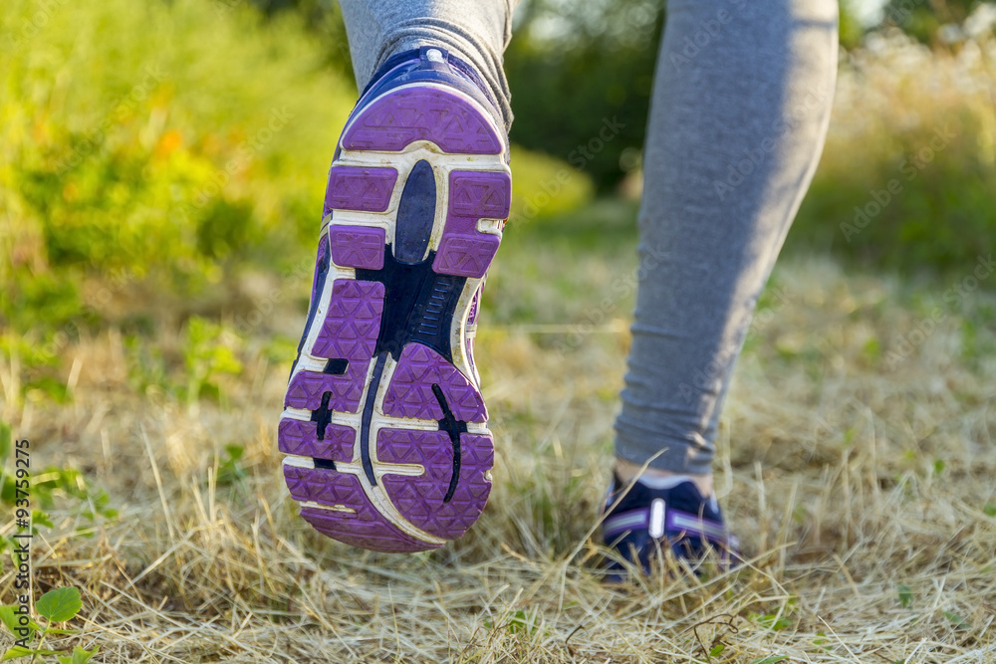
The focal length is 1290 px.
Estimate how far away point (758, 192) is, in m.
0.82
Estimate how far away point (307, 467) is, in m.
0.73
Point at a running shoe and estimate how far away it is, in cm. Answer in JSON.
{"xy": [401, 315], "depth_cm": 73.1}
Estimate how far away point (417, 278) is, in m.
0.73
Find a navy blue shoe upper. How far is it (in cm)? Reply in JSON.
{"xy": [663, 524], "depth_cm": 85.5}
